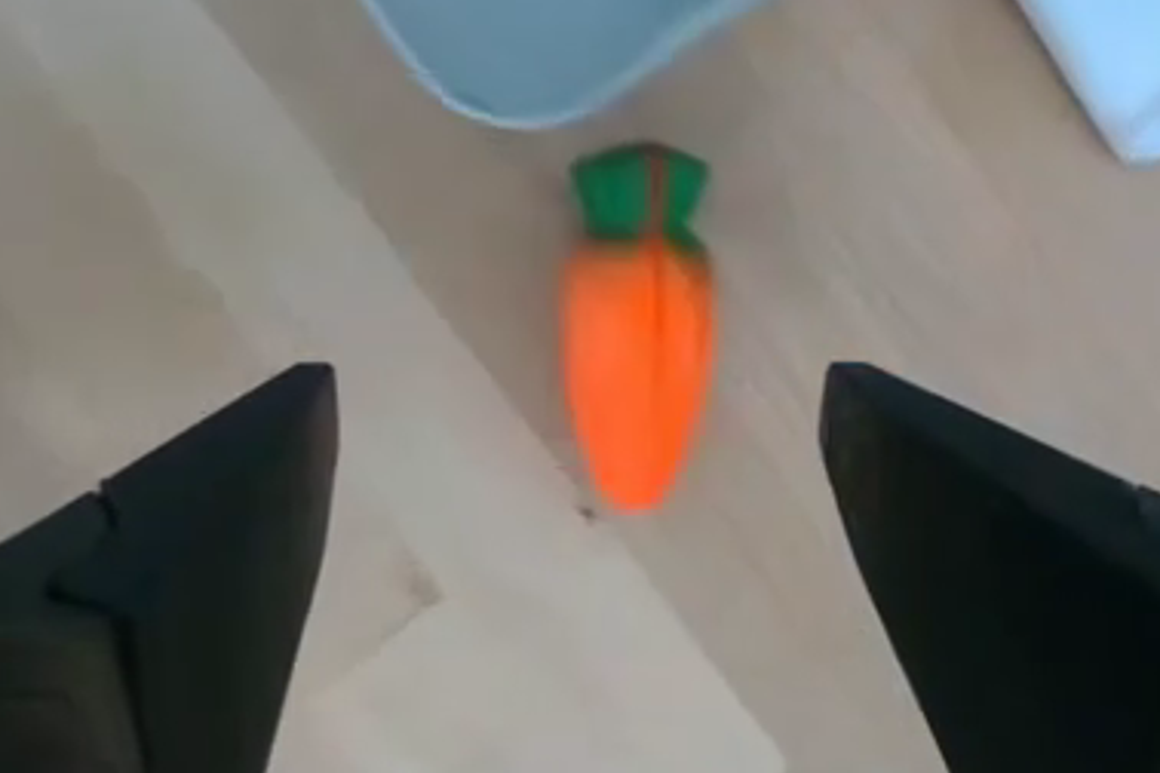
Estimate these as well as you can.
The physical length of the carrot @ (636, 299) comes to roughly 9 cm.
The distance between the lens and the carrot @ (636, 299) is 23 cm.
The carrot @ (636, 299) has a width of 4 cm.
